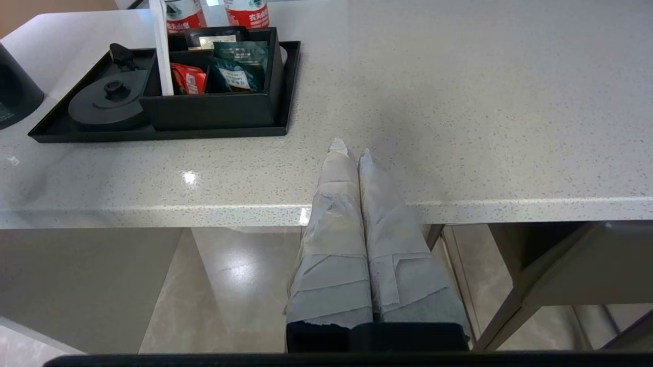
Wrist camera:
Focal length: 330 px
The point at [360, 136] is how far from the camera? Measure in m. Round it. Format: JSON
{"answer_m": 0.43}
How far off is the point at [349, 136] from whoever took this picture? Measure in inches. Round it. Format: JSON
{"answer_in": 17}
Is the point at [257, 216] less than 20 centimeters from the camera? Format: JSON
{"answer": false}
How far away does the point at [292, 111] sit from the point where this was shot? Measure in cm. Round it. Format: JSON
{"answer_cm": 47}
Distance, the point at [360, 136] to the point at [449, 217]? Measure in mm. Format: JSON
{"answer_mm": 151}
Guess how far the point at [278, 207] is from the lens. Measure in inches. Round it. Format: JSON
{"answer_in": 15}
